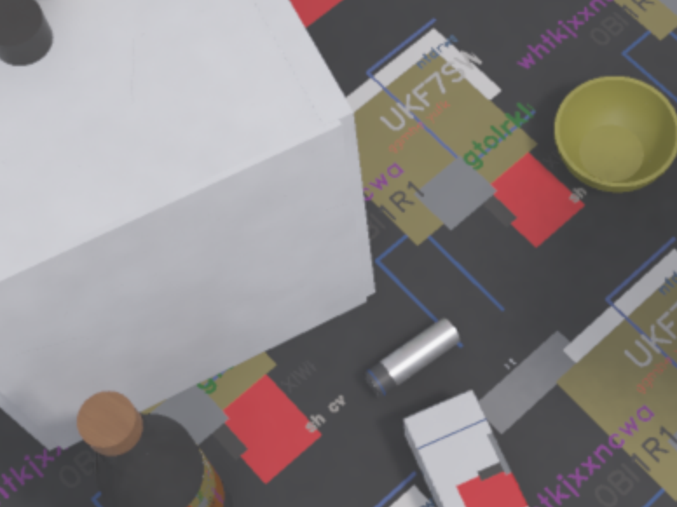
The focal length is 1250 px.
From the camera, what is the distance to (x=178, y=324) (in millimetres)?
793

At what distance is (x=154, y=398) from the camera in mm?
878

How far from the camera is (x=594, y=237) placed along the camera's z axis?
91.5 cm

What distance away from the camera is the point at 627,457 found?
847 millimetres

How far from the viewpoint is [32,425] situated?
831 millimetres

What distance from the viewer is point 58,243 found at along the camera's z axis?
0.654 meters

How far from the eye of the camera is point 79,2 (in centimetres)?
71.3

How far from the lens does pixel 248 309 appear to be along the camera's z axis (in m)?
0.822

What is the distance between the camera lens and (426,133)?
0.960m
